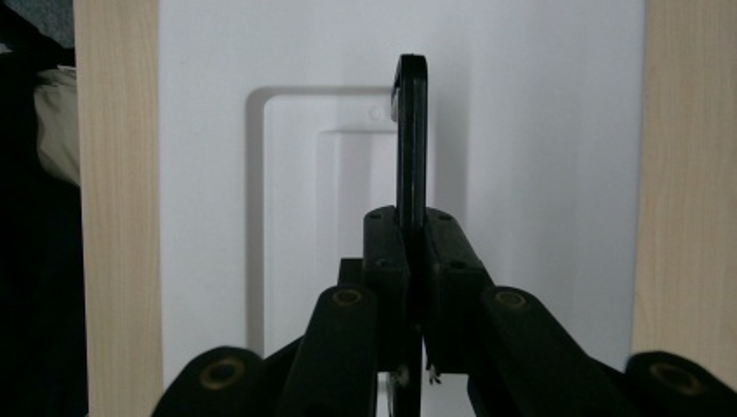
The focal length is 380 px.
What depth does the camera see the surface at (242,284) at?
275 mm
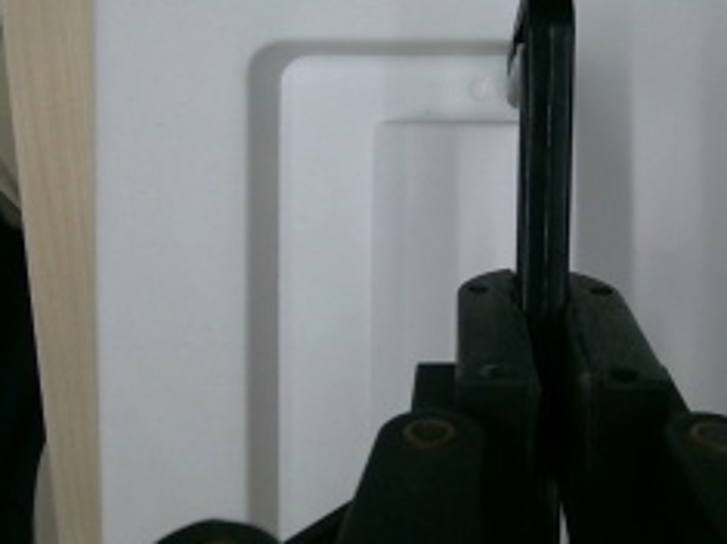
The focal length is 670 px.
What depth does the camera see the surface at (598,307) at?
93 mm
